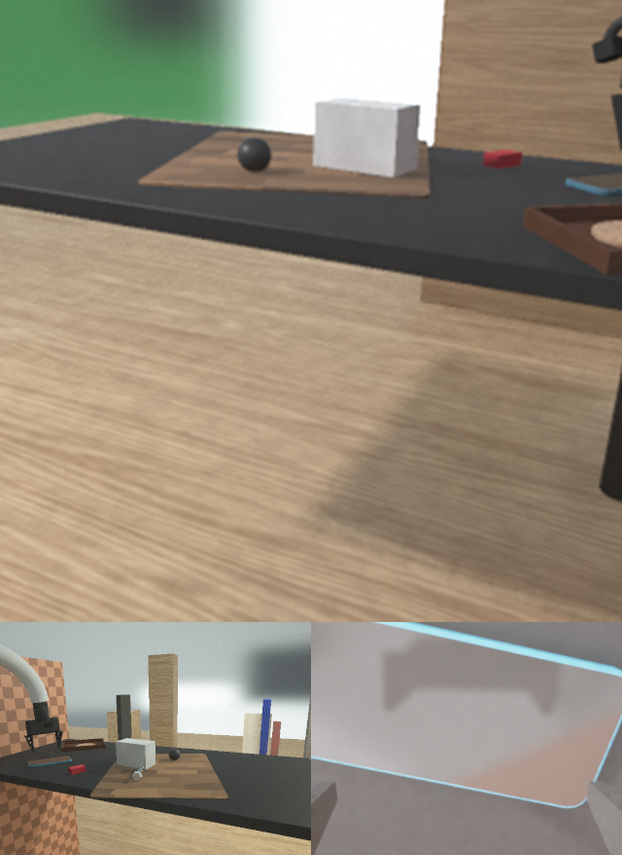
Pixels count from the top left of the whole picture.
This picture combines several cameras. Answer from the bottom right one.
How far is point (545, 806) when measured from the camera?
0.172 meters

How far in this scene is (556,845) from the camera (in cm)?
18.3

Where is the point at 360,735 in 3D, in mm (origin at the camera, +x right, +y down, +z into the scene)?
(-47, -1, 147)

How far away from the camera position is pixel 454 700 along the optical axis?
139 mm

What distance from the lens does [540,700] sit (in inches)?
5.46

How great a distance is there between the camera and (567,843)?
0.182 m

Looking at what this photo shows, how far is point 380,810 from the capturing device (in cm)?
17.5

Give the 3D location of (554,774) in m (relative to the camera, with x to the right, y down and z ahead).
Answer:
(0.039, 0.016, 0.154)

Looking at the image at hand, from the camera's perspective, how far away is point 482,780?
15.6 centimetres

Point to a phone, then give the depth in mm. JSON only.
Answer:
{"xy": [447, 705], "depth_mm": 140}

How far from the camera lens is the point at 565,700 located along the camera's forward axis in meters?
0.138
